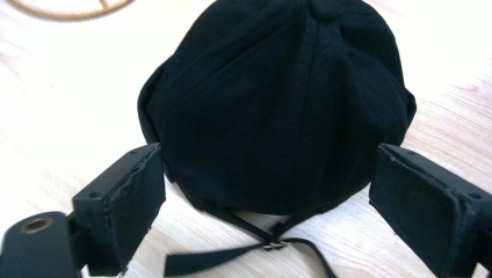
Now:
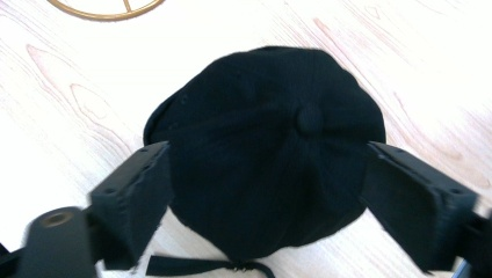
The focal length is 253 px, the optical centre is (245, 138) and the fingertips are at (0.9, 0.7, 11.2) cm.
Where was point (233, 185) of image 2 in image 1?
[252, 123]
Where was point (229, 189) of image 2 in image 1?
[248, 129]
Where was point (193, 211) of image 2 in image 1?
[210, 181]
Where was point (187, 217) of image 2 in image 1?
[204, 193]
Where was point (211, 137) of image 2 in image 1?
[216, 63]
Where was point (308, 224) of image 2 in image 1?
[348, 150]
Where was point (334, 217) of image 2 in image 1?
[378, 132]
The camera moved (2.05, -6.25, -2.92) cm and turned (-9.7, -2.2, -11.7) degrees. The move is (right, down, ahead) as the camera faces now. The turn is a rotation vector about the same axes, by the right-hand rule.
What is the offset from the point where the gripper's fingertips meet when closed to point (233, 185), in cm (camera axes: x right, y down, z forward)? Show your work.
Match in image 1: (252, 123)
Lens distortion: small
Corrected for the turn = (252, 123) rotated by (9.7, 2.2, 11.7) degrees = (269, 82)
Shift in y = 82 - 185 = -103 px
Pixels from centre = 82 - 138 = -56 px
Depth = (focal length × move down - pixels from centre × move ahead) / shift = (253 × (-6.25) - (-56) × (-2.92)) / (-103) = (-1581.25 - 163.52) / (-103) = -1744.77 / (-103) = 16.9 cm
Right of the camera = (x - centre x) × depth / focal length = (233 - 245) × 16.9 / 253 = -0.8 cm
Down from the camera = (y - centre y) × depth / focal length = (185 - 138) × 16.9 / 253 = 3.1 cm
From the fingertips = (right, down, depth) - fingertips = (-0.8, 3.1, 16.9) - (0.9, 0.7, 11.2) = (-1.7, 2.4, 5.7) cm
Would closing now pinch that exact spot? no
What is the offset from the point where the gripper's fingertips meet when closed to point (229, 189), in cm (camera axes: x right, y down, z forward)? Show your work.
Match in image 1: (248, 129)
Lens distortion: small
Corrected for the turn = (248, 129) rotated by (9.7, 2.2, 11.7) degrees = (264, 88)
Shift in y = 88 - 189 = -101 px
Pixels from centre = 88 - 138 = -50 px
Depth = (focal length × move down - pixels from centre × move ahead) / shift = (253 × (-6.25) - (-50) × (-2.92)) / (-101) = (-1581.25 - 146) / (-101) = -1727.25 / (-101) = 17.1 cm
Right of the camera = (x - centre x) × depth / focal length = (229 - 245) × 17.1 / 253 = -1.1 cm
Down from the camera = (y - centre y) × depth / focal length = (189 - 138) × 17.1 / 253 = 3.4 cm
From the fingertips = (right, down, depth) - fingertips = (-1.1, 3.4, 17.1) - (0.9, 0.7, 11.2) = (-2.0, 2.7, 5.9) cm
Would closing now pinch that exact spot? no
